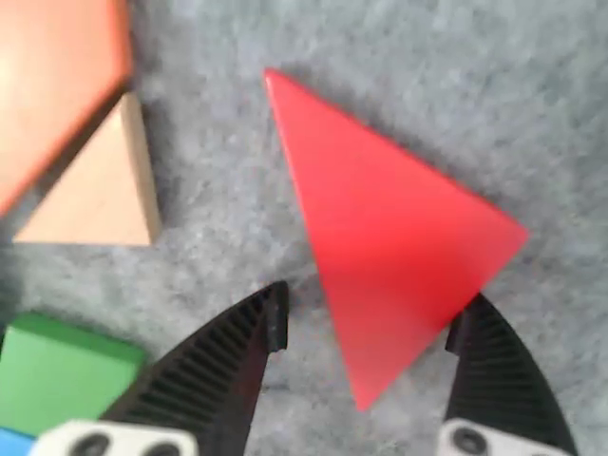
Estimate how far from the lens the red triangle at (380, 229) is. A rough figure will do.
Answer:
The red triangle at (380, 229) sits about 96 mm away.
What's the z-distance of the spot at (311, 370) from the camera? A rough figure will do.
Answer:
The spot at (311, 370) sits about 126 mm away.
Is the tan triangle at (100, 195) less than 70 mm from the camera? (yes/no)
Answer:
No
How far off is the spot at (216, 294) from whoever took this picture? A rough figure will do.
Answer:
Somewhere near 116 mm.
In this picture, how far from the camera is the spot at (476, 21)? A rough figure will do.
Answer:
Its depth is about 84 mm.
